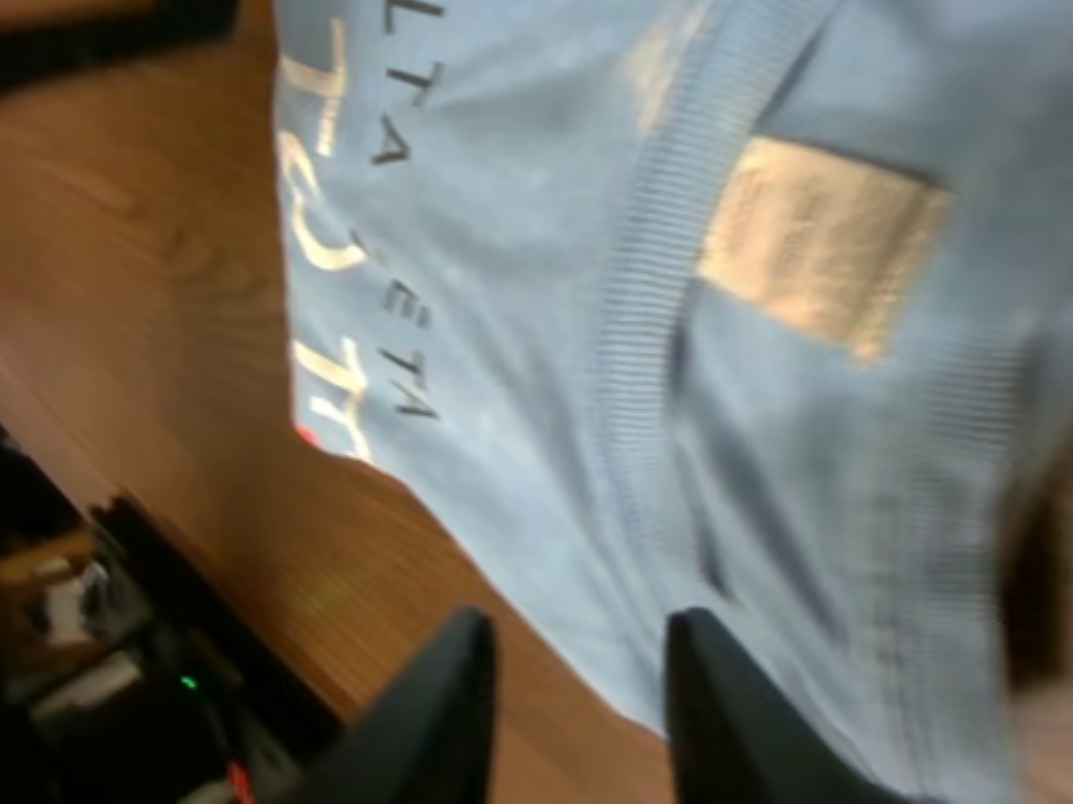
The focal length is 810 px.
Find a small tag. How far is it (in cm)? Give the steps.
Pixel: (825, 222)
Endpoints: (723, 194), (910, 280)
Span in pixels = √((910 - 723)² + (280 - 194)²) = 206 px
Actual span ≈ 3.3 cm
Depth = focal length × actual span / span in pixels = 810 × 3.3 / 206 = 13.0 cm
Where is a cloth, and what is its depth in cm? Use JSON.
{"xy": [680, 441], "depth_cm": 15.5}
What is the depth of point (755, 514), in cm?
15.2
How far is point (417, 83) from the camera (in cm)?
18.1
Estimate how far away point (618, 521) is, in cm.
17.3
